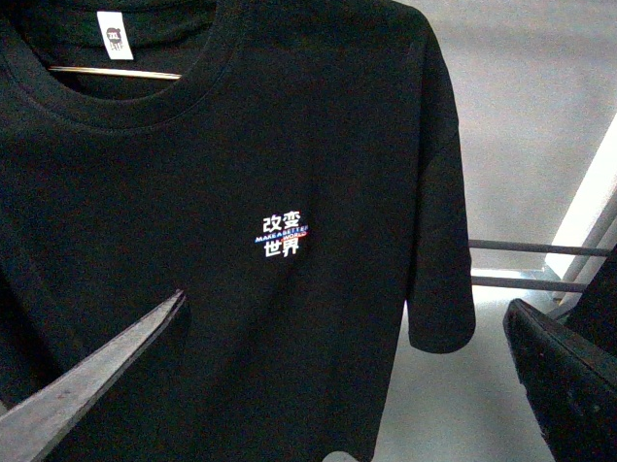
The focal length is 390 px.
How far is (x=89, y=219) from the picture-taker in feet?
0.923

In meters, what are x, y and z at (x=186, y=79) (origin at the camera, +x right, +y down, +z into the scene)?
(-0.077, -0.096, 0.244)

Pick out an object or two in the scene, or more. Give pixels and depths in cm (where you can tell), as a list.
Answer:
- metal hanger bar (116, 74)
- T-shirt (291, 143): 29.9 cm

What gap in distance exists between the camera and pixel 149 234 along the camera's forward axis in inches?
11.58

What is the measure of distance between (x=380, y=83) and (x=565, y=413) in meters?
0.274

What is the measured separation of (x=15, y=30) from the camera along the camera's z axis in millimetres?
225

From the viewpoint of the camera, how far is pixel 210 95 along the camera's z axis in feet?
0.827

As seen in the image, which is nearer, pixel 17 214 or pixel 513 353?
pixel 513 353

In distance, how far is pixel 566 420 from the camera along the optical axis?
0.259ft

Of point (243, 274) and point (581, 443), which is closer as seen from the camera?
point (581, 443)

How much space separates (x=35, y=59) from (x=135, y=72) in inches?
2.19

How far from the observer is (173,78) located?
264 millimetres

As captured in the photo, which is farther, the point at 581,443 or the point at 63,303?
the point at 63,303

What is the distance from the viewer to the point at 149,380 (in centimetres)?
8.0

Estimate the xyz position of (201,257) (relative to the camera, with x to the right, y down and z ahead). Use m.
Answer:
(-0.088, 0.022, 0.321)

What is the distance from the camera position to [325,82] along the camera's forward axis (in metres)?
0.285

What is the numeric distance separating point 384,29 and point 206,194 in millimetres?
183
